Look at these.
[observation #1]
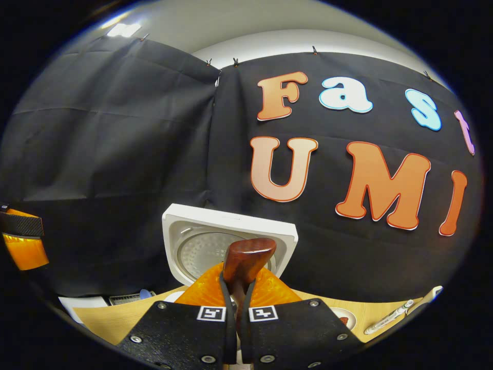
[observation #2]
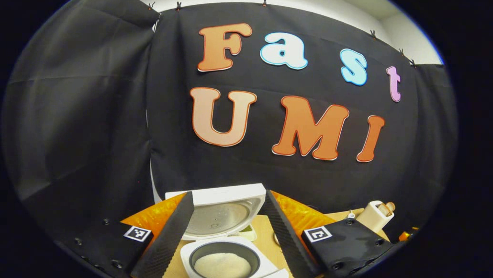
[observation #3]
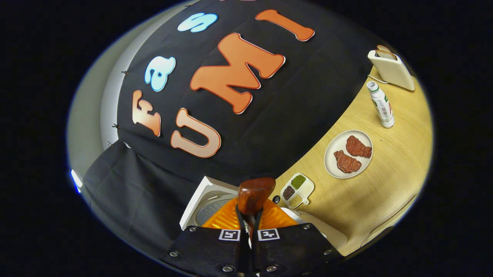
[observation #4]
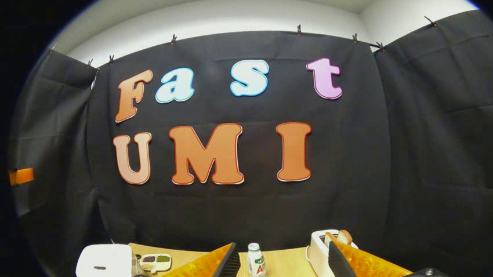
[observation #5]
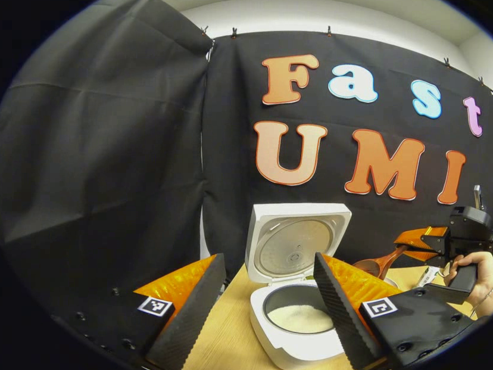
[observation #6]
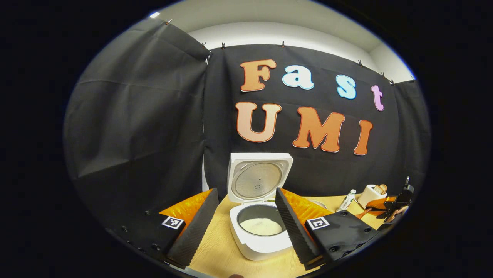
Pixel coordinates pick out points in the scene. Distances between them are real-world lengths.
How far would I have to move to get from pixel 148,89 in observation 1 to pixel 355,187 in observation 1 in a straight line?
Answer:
About 1001mm.
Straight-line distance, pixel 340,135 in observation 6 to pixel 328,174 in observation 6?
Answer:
~331mm
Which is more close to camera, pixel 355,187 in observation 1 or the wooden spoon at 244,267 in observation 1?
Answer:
The wooden spoon at 244,267 in observation 1 is in front.
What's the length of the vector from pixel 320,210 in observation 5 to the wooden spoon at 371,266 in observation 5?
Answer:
approx 151mm
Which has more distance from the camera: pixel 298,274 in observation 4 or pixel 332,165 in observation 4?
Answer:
Pixel 332,165 in observation 4 lies farther out.
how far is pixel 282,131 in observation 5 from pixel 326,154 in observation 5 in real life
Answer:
Approximately 222mm.
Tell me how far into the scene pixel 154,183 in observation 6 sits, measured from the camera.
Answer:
Close to 492mm.
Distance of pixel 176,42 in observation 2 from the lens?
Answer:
Pixel 176,42 in observation 2 sits about 622mm away.
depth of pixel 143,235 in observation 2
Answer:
The camera is 57mm from pixel 143,235 in observation 2.
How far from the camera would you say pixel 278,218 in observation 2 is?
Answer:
About 108mm.
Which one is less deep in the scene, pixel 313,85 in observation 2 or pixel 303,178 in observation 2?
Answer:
Pixel 313,85 in observation 2 is nearer.
